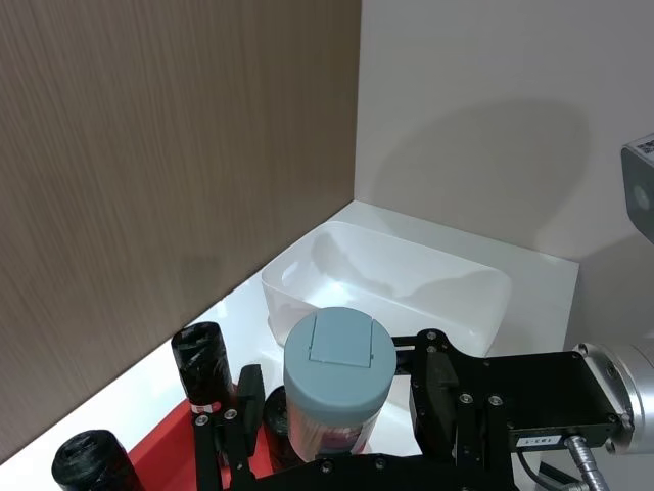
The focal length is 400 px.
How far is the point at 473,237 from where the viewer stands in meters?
0.837

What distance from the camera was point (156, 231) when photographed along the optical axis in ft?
1.722

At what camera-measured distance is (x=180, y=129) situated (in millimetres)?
510

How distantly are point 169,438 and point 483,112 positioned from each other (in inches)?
27.47

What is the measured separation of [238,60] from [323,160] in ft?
0.984

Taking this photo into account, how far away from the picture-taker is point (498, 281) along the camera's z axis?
1.786ft

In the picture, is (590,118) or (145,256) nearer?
(145,256)

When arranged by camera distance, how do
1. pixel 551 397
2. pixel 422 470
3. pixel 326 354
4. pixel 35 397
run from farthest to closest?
pixel 35 397
pixel 551 397
pixel 326 354
pixel 422 470

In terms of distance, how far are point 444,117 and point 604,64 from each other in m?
0.261

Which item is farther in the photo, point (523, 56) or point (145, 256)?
point (523, 56)

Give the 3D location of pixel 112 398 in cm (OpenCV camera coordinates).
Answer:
(-27.7, 20.4, 51.2)

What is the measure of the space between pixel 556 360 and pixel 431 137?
2.136 feet

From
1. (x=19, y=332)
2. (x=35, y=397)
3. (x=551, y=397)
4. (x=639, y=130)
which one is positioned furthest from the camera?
(x=639, y=130)

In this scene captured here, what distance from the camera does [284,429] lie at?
0.298 metres

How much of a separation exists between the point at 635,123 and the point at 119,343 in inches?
32.05

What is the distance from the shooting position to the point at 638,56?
0.578 m

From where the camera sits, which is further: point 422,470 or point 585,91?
point 585,91

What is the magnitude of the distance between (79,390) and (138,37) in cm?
42.2

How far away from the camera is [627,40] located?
576 millimetres

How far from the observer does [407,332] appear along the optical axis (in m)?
0.607

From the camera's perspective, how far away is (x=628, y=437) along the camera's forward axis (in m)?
0.191

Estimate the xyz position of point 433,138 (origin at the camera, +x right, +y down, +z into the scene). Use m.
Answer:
(0.210, -0.202, 0.804)

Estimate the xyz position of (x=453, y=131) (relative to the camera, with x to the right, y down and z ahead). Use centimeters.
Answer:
(24.0, -20.8, 77.5)
